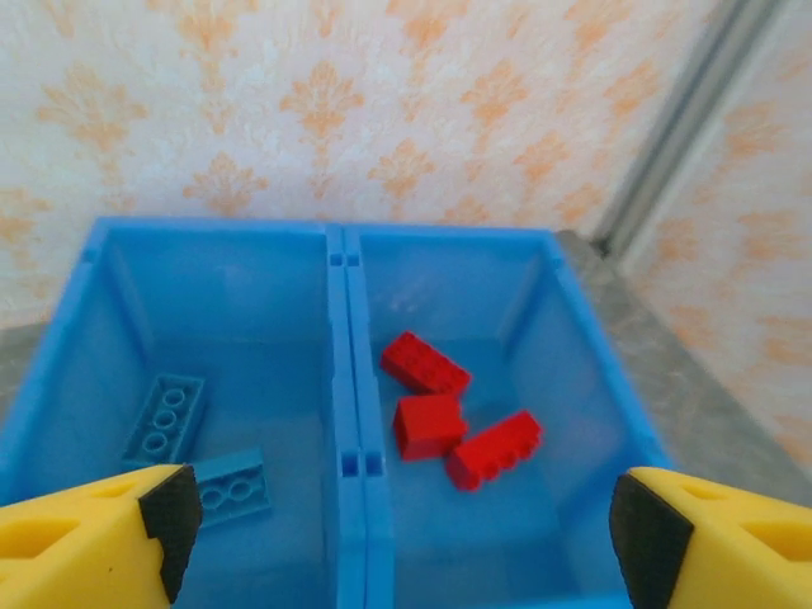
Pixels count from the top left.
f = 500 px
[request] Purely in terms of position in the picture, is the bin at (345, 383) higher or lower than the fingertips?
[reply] The bin at (345, 383) is higher in the picture.
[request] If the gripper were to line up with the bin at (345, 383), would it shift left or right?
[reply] To grasp the bin at (345, 383), the jaws have to slide left.
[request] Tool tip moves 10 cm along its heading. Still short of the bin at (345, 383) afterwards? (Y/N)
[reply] Y
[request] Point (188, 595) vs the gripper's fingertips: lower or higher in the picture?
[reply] Point (188, 595) is lower in the picture.
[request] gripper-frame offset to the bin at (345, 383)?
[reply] Measured from the fingertips in gripper coordinates, the bin at (345, 383) lies 3.0 cm left, 7.2 cm down and 13.8 cm forward.
